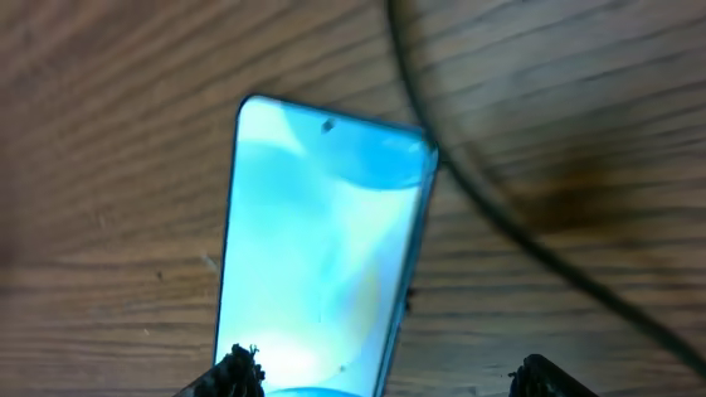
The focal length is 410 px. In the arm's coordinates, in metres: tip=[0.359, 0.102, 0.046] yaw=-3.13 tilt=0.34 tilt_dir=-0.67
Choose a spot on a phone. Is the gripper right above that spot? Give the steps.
Phone: pixel (332, 170)
Where the gripper would land: (438, 291)
Error right in the picture ≈ -0.037 m
Error up in the picture ≈ 0.042 m
Picture right, in the arm's axes = (cos(yaw), sin(yaw)) = (cos(-3.13), sin(-3.13)) = (-1.000, -0.012)
Picture up, in the arm's axes = (-sin(yaw), cos(yaw)) = (0.012, -1.000)
Move = error right × picture right + error up × picture up = -0.037 × (-1.000, -0.012) + 0.042 × (0.012, -1.000) = (0.038, -0.042) m
New position = tip + move = (0.359, 0.102) + (0.038, -0.042) = (0.397, 0.060) m
Distance to move = √(0.038² + (-0.042)²) = 0.057 m
Lined up (within 0.02 m)? 0.057 ≥ 0.02, so no
